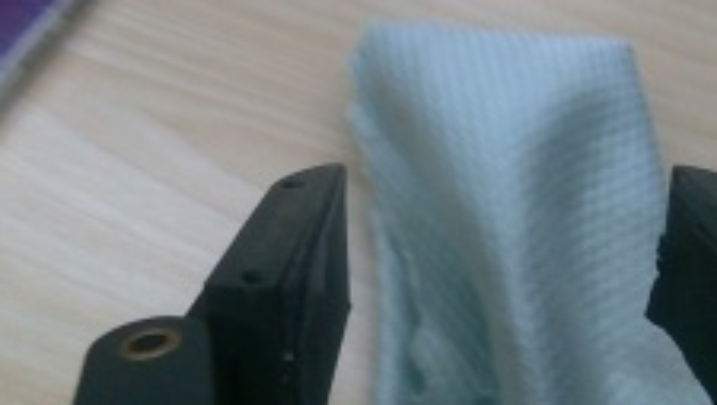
[request] What's the 3D distance the cloth near (517, 266) to the surface at (291, 361)? Round it.
[reply] Just about 3 inches.
[request] Identify whichever of the cloth near (517, 266) and the surface at (33, 317) lies farther from the camera.
[reply] The more distant is the surface at (33, 317).
[request] Compute the depth of the surface at (231, 361) in camera coordinates. Round it.
[reply] About 3 inches.
[request] I need to know: is the surface at (683, 11) nearer the camera than the surface at (489, 224) is?
[reply] No.
